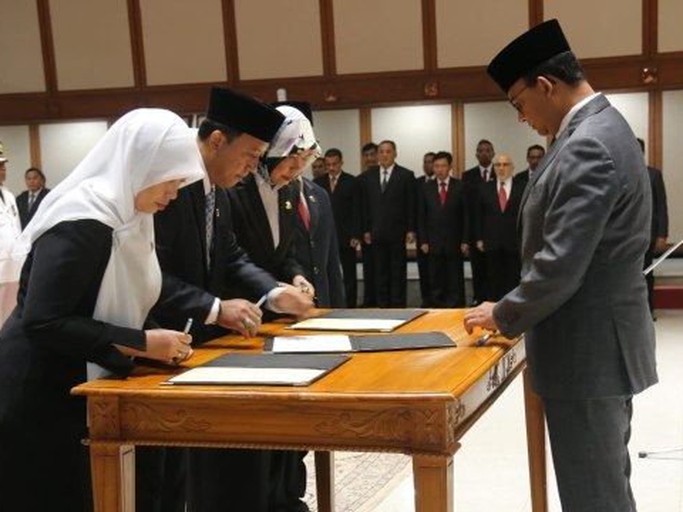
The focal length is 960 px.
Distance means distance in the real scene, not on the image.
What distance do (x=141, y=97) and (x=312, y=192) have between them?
8.75 m

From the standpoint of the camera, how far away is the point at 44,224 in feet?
7.06

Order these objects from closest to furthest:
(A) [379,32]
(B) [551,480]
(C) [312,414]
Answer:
1. (C) [312,414]
2. (B) [551,480]
3. (A) [379,32]

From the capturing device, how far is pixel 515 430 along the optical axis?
5.06 metres

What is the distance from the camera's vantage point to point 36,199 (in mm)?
10784

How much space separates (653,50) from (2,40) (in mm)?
8336

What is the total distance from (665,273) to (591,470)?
8033 millimetres

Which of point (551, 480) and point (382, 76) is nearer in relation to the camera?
point (551, 480)

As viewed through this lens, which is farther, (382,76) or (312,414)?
(382,76)

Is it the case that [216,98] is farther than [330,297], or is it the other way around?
[330,297]

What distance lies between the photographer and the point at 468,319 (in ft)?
8.13

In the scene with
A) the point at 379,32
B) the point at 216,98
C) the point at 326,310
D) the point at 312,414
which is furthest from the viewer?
the point at 379,32

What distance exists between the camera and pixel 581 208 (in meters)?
2.19

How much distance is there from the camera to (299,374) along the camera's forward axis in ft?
6.92

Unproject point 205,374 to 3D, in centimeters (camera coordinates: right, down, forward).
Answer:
(-31, 27, 217)

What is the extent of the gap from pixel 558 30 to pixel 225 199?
4.03ft

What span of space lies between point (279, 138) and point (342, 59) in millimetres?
8806

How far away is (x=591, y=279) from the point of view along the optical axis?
2286 millimetres

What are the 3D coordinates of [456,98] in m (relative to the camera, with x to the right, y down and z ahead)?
(1.40, -1.92, 11.86)

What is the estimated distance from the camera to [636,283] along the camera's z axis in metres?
2.32

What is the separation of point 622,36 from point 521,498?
850cm

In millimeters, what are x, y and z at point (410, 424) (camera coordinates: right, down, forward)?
(137, 334, 1918)

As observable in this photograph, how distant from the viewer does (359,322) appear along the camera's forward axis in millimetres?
2994
